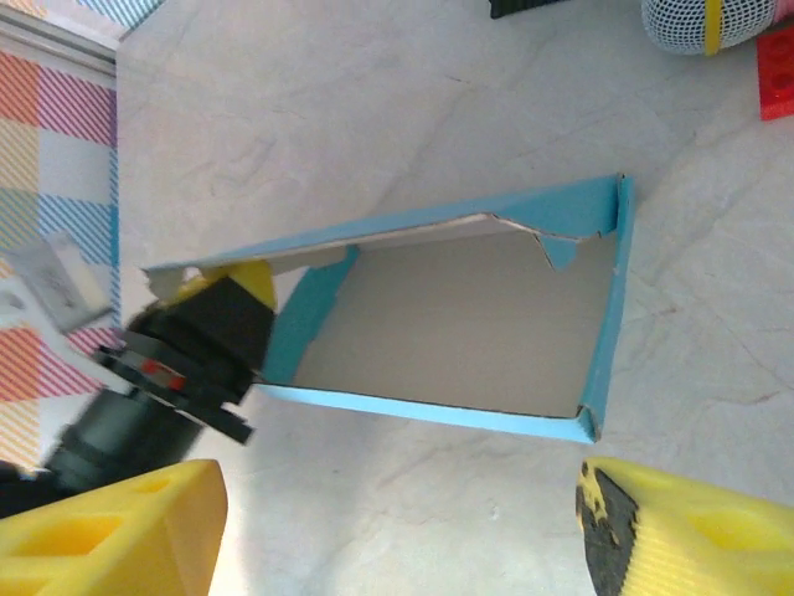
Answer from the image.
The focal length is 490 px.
How far do I shift left or right to line up with the red brick? Round it.
Probably 16 centimeters to the right.

If the gripper moves 20 centimeters in the direction it points, is it still short of the red brick, or not? Write 1 for yes and 0 for no.
0

Is it an upward or downward move in the gripper's image to point at the red brick?
Nudge it up.

